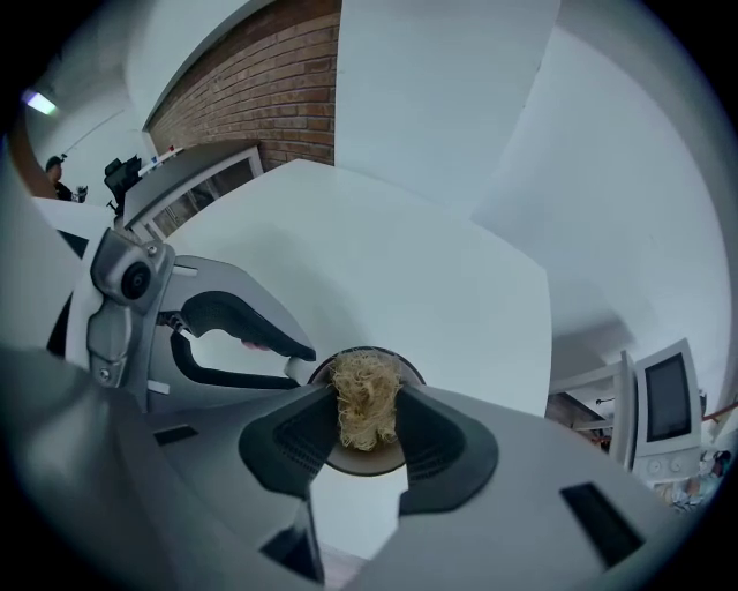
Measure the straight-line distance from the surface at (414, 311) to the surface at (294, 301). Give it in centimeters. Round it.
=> 16
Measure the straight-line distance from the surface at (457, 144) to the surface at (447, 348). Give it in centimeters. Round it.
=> 39
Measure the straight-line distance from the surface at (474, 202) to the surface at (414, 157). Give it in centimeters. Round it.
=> 17
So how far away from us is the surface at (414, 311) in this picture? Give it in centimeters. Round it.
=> 23
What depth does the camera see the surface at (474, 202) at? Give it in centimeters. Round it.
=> 34
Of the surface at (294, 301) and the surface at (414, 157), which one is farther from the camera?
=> surface at (414, 157)
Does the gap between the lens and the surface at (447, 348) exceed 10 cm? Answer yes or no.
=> yes
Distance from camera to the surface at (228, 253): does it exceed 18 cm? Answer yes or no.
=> yes
